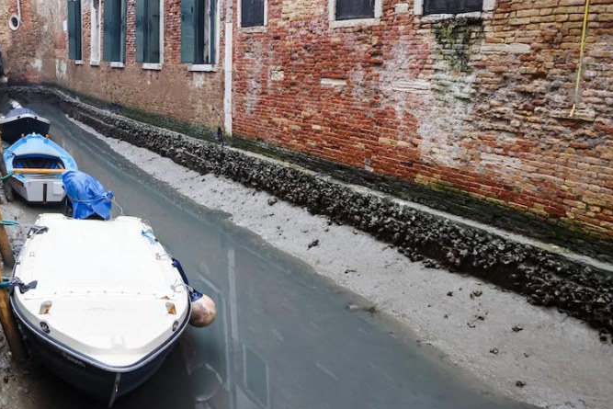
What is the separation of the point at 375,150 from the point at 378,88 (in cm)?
70

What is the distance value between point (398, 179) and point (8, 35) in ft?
77.2

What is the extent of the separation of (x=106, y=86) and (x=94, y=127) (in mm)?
1199

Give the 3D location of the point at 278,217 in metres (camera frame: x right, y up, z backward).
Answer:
(-0.38, -0.17, -8.26)

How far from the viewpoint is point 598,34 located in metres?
5.01

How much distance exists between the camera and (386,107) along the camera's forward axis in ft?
23.6

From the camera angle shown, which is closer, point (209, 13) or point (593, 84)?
point (593, 84)

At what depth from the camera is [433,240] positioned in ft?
20.8

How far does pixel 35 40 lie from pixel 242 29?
17410mm

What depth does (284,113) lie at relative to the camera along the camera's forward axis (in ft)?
29.2

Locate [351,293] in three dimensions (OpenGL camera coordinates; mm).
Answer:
(456, -914, -6348)

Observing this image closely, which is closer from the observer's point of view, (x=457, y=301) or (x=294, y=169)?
(x=457, y=301)

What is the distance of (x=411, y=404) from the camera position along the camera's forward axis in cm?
453

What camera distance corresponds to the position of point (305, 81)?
848 centimetres

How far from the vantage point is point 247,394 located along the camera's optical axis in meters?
4.69

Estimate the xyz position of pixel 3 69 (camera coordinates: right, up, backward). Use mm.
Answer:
(-12386, 5521, -24871)

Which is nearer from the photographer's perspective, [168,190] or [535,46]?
[535,46]

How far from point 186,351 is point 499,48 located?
388 centimetres

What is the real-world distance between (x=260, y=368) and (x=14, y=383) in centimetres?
191

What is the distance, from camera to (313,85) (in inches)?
328

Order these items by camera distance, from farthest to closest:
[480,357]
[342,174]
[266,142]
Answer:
[266,142]
[342,174]
[480,357]

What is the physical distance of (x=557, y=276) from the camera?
5.21 metres

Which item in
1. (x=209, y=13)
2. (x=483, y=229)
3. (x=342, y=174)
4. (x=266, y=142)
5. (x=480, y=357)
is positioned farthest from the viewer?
(x=209, y=13)
